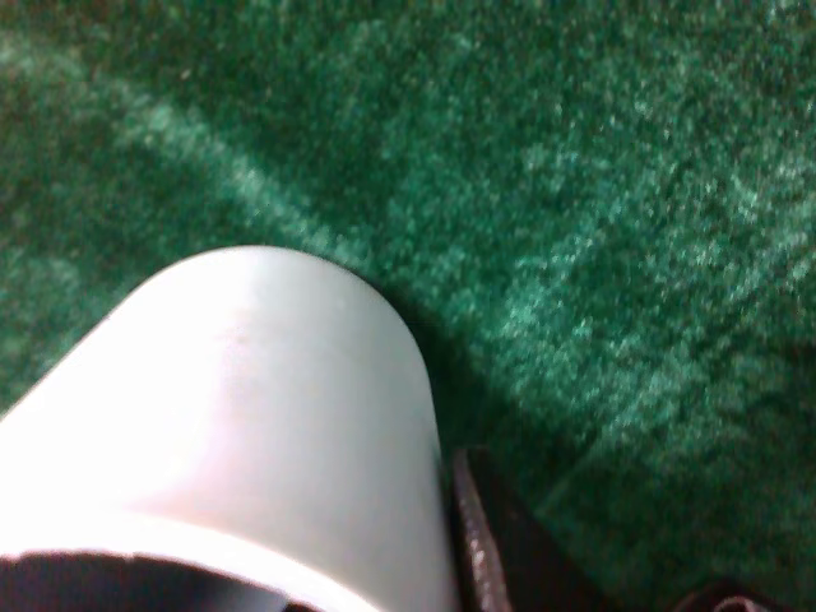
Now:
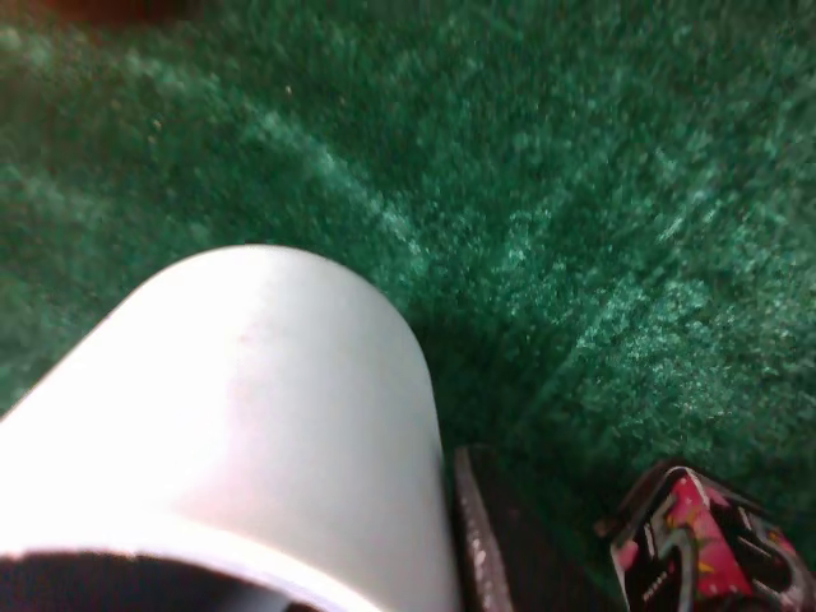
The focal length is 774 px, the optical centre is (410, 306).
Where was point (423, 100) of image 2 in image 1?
[391, 93]
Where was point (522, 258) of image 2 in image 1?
[530, 318]
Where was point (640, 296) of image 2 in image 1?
[695, 374]
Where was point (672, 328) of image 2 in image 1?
[737, 418]
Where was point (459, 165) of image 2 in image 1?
[443, 188]
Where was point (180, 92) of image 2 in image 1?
[23, 73]
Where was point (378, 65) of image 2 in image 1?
[321, 41]
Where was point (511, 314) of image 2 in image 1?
[513, 392]
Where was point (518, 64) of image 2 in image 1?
[533, 42]
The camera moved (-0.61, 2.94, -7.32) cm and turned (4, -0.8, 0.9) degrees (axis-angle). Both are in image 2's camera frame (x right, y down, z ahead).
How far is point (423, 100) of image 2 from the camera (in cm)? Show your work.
Same point in image 1: (391, 93)
Lens distortion: small
With the camera's turn undone = (391, 93) rotated by (-4, 0.8, -0.9) degrees = (399, 150)
Disparity in y = 150 - 100 = 50 px
Pixels from centre = 150 - 306 = -156 px
Depth = (focal length · move down - pixels from centre · move ahead) / disparity = (774 · 2.94 - (-156) · (-7.32)) / 50 = (2275.56 - 1141.92) / 50 = 1133.64 / 50 = 22.7 cm
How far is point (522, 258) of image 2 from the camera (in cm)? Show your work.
Same point in image 1: (530, 318)
Lens distortion: small
With the camera's turn undone = (530, 318) rotated by (-4, 0.8, -0.9) degrees = (542, 370)
Disparity in y = 370 - 258 = 112 px
Pixels from centre = 370 - 306 = 64 px
Depth = (focal length · move down - pixels from centre · move ahead) / disparity = (774 · 2.94 - 64 · (-7.32)) / 112 = (2275.56 - (-468.48)) / 112 = 2744.04 / 112 = 24.5 cm
